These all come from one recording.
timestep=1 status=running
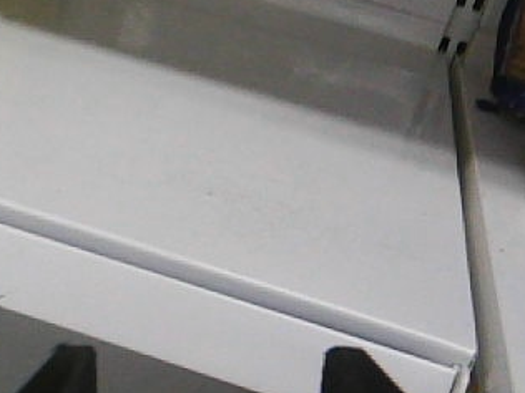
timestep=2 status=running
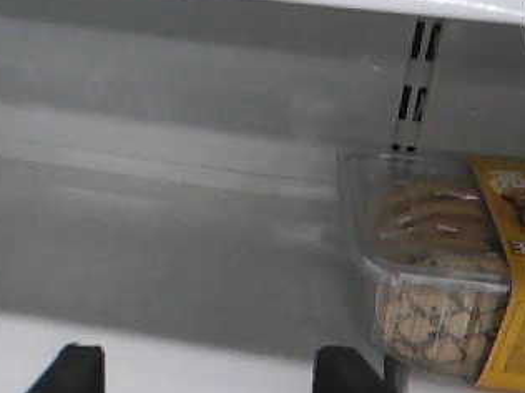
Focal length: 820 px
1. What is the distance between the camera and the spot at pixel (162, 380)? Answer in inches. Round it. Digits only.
19
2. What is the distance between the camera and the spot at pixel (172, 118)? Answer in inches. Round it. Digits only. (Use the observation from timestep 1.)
15
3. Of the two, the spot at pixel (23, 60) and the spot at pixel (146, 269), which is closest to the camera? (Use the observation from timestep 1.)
spot at pixel (146, 269)
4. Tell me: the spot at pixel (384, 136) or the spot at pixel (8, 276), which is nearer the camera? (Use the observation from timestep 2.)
spot at pixel (8, 276)
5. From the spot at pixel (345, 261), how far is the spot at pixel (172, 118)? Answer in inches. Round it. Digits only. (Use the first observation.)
5
